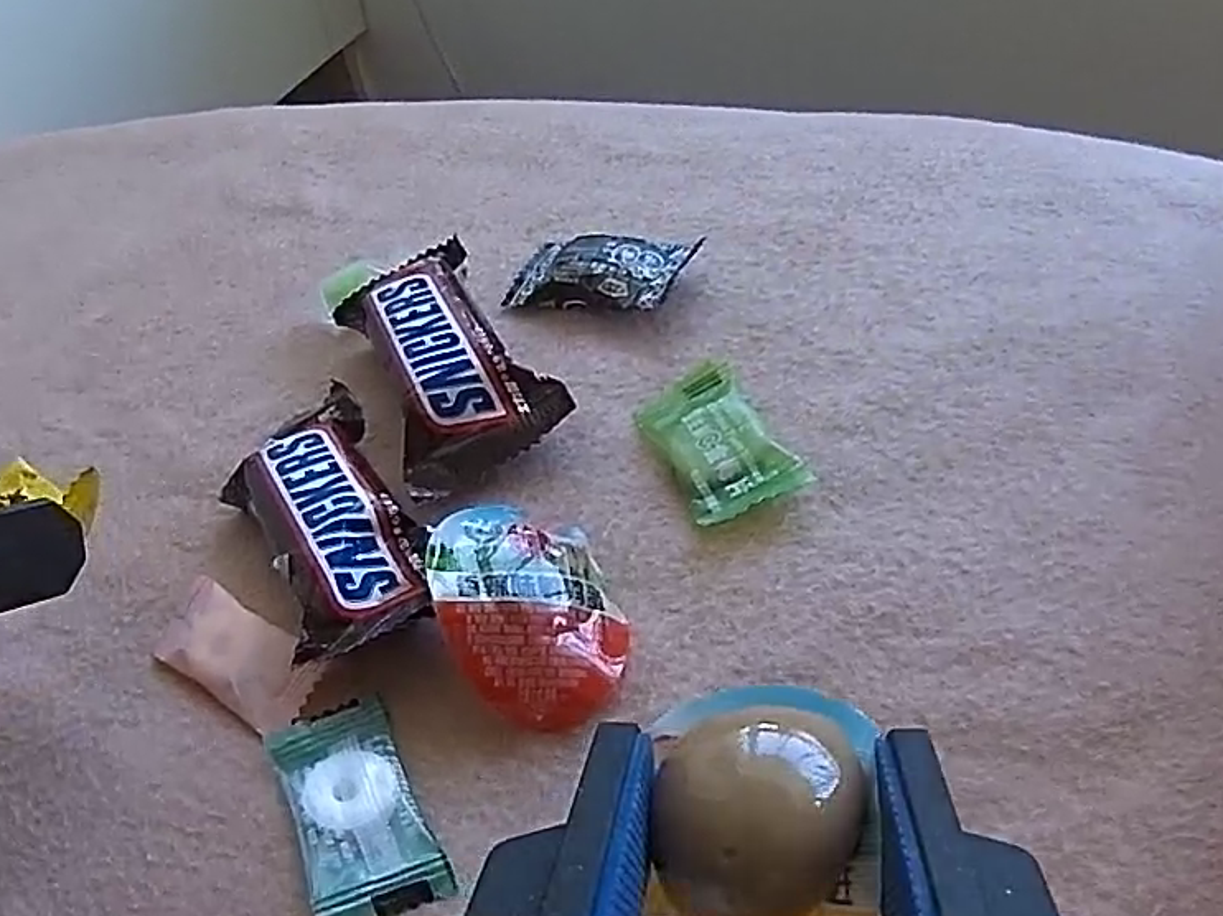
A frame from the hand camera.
Scrolling through this picture from its upper end, which of the red egg-shaped treat or the small black packet at (602, 269) do you come across first?
Answer:
the small black packet
If the brown jelly cup were packed so it is in the same image column as the pink sachet at (226, 651), would that mean pushing it right?
Answer:
no
If I put my fingers on the right side of the green wrapper, from the camera's view, are they between the green wrapper and the small black packet at (602, 269)?
Answer:
yes
Stretching a string straight from the camera to each, which of the brown jelly cup or the green candy at (719, 448) needs less string?
Answer:
the brown jelly cup
Dragging a cursor across the photo from the left edge to the right edge, which would it pass first, the brown jelly cup or the pink sachet at (226, 651)?
Answer:
the pink sachet
If this camera image were flipped horizontally once, which side of the green candy at (719, 448) would the red egg-shaped treat be on: left or right?
Answer:
right
